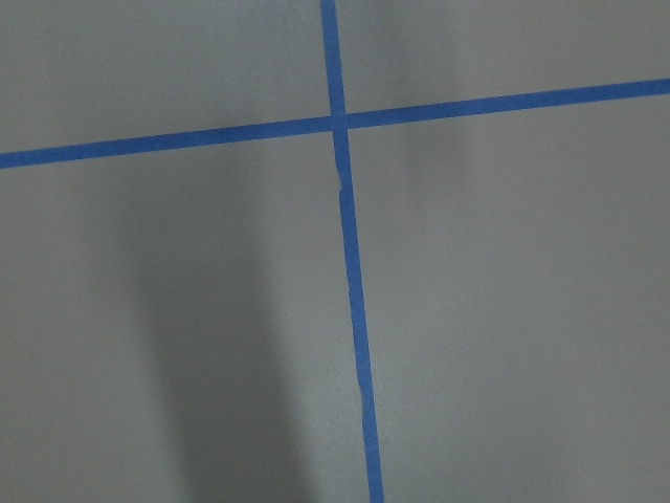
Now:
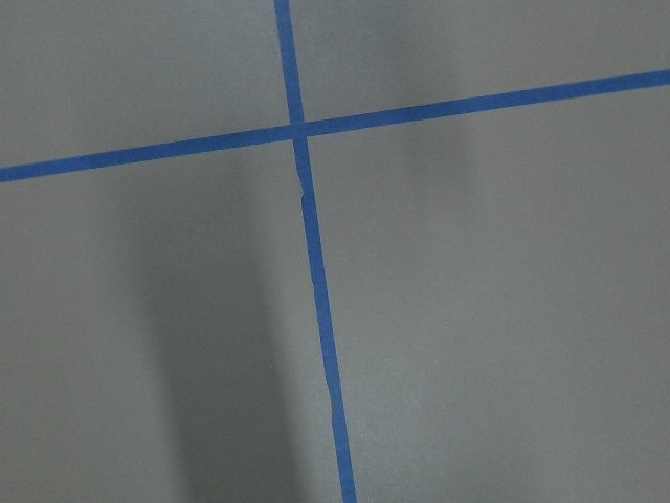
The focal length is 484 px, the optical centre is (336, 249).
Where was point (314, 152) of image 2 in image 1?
[354, 145]
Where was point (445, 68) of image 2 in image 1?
[493, 63]
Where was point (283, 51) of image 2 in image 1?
[325, 38]
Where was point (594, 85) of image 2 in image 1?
[642, 86]
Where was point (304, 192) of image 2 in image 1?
[342, 186]
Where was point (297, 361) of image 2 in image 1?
[329, 360]
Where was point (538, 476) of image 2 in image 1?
[567, 479]
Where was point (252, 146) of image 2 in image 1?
[290, 137]
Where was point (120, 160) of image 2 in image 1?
[150, 147]
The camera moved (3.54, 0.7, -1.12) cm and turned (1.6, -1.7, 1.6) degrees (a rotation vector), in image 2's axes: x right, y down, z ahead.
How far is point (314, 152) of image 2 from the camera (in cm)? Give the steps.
Same point in image 1: (354, 145)
Lens distortion: small
Without the rotation = (354, 145) rotated by (-1.6, 1.7, -1.6) degrees = (366, 158)
Shift in x = 366 − 314 = 52 px
Pixels from centre = 366 − 336 = 30 px
Depth = (focal length × move right − pixels from centre × move ahead) ÷ shift = (484 × 3.54 − 30 × (-1.12)) ÷ 52 = (1713.36 − (-33.6)) ÷ 52 = 1746.96 ÷ 52 = 33.6 cm
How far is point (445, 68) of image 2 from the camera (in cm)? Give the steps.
Same point in image 1: (493, 63)
Lens distortion: small
Without the rotation = (493, 63) rotated by (-1.6, 1.7, -1.6) degrees = (502, 72)
Shift in x = 502 − 445 = 57 px
Pixels from centre = 502 − 336 = 166 px
Depth = (focal length × move right − pixels from centre × move ahead) ÷ shift = (484 × 3.54 − 166 × (-1.12)) ÷ 57 = (1713.36 − (-185.92)) ÷ 57 = 1899.28 ÷ 57 = 33.3 cm
